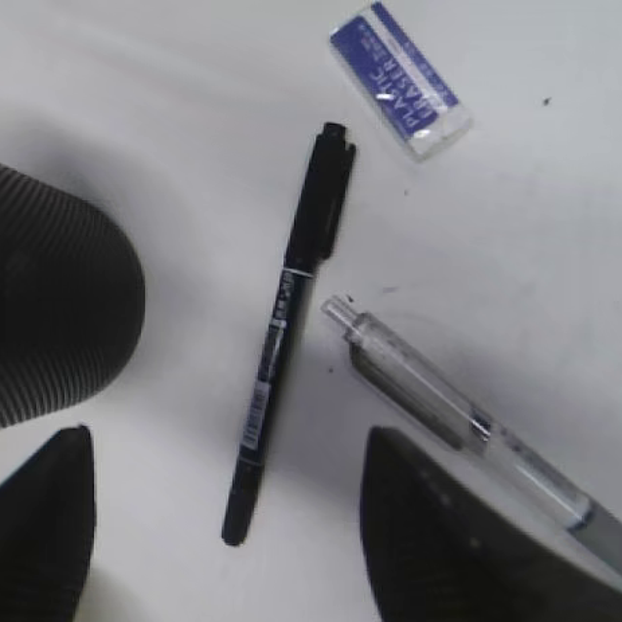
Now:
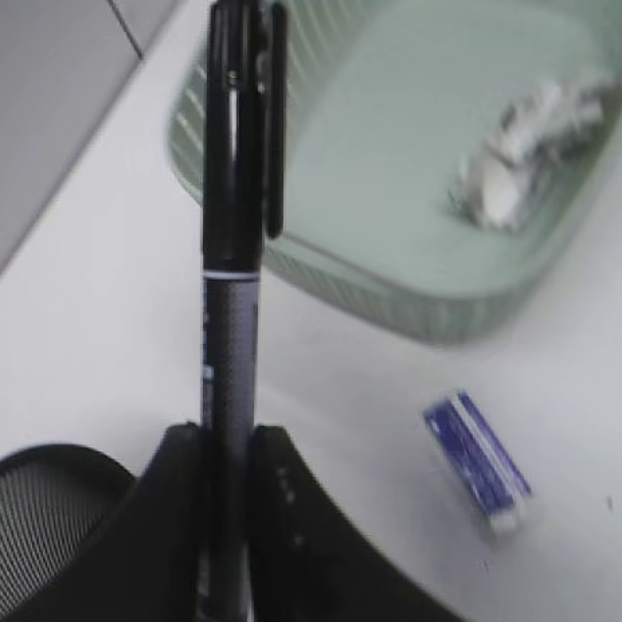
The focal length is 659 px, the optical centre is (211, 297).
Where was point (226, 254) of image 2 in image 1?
moved
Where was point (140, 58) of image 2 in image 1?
out of view
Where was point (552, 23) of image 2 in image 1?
out of view
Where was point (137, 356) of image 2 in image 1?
out of view
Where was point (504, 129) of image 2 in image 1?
out of view
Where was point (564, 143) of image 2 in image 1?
out of view
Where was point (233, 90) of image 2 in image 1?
moved
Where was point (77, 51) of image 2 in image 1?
out of view
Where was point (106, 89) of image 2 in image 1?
out of view
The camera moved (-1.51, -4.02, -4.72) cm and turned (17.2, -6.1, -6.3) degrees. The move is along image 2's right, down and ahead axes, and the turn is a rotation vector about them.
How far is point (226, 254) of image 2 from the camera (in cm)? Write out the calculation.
Same point in image 1: it moved, so can't triangulate
Depth by eye ≈ 9.5 cm
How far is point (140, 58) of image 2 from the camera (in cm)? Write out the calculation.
Same point in image 1: out of view, so can't triangulate
Depth by eye ≈ 38.1 cm
